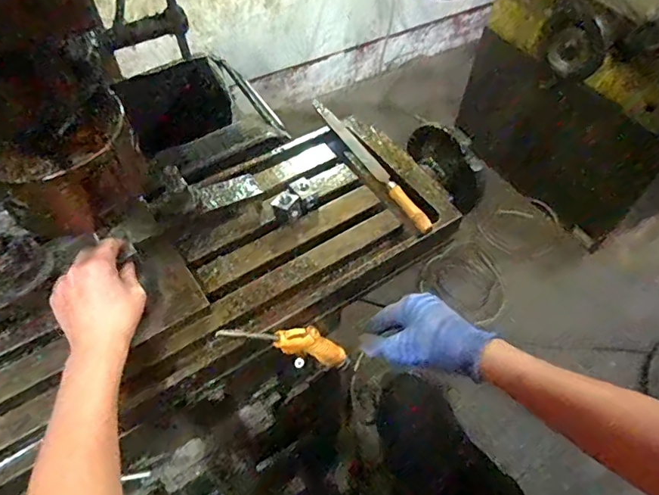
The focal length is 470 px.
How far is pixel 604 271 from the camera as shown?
5.685ft

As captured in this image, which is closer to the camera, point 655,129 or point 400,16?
point 655,129

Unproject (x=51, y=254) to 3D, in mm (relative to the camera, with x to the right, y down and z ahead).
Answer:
(-292, 7, 494)

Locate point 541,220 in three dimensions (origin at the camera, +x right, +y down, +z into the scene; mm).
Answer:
(743, -97, 1655)

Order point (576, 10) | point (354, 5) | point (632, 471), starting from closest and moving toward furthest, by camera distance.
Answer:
point (632, 471) → point (576, 10) → point (354, 5)

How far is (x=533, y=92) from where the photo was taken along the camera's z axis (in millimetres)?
1400

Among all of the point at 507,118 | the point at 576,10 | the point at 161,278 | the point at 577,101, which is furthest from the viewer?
the point at 507,118

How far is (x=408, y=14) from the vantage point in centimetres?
209.6

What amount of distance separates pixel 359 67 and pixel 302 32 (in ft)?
1.242

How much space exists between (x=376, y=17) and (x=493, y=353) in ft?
6.200

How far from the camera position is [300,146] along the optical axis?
0.683 meters

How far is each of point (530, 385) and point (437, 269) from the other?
1.109 meters

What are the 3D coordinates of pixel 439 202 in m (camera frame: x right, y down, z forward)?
(0.144, -0.060, 0.618)

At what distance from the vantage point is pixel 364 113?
2.275 metres

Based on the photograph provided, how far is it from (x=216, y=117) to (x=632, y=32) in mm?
962

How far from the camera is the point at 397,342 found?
1.491 ft

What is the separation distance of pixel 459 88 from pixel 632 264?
1118mm

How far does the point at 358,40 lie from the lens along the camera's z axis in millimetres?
2031

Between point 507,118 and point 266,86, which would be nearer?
point 507,118

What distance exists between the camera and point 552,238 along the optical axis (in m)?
1.687

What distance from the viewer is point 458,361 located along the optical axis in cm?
44.3

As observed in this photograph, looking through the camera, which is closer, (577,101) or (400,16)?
(577,101)

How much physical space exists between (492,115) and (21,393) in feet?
4.870
